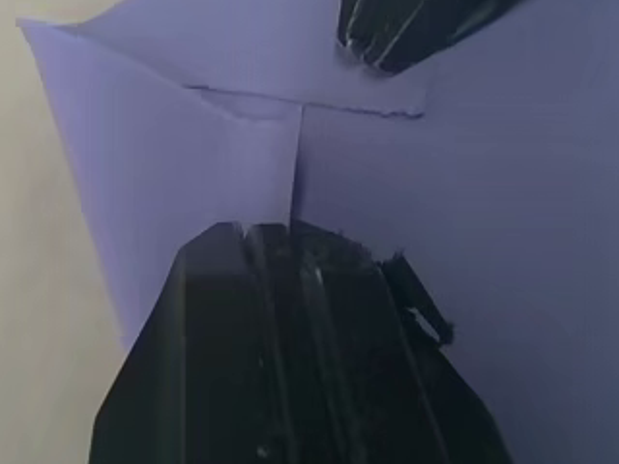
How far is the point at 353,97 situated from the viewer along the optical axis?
102 millimetres

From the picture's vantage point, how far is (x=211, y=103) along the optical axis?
10.4 centimetres

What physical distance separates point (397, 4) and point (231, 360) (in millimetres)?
46

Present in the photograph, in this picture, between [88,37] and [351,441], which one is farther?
[88,37]

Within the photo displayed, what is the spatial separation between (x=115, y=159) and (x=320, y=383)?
55mm

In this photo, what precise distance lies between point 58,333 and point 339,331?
54 mm

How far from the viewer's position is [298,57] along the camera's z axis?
4.10 inches

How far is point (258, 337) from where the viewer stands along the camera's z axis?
66 mm

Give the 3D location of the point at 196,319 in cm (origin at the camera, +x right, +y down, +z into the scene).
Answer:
(-1.0, 0.8, 6.5)

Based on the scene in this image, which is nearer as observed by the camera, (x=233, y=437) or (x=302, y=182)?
(x=233, y=437)

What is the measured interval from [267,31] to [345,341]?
0.182 ft

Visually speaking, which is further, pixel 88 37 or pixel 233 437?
pixel 88 37

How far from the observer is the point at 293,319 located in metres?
0.068

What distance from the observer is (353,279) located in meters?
0.071

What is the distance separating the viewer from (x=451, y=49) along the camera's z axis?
99 mm

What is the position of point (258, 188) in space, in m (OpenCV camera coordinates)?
(-0.007, -0.006, 0.101)

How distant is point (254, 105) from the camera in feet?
0.339

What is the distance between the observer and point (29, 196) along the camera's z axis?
0.365 ft

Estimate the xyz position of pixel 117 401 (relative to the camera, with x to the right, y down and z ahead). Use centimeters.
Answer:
(-1.7, 1.5, 6.6)

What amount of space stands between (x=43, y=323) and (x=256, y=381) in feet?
0.181
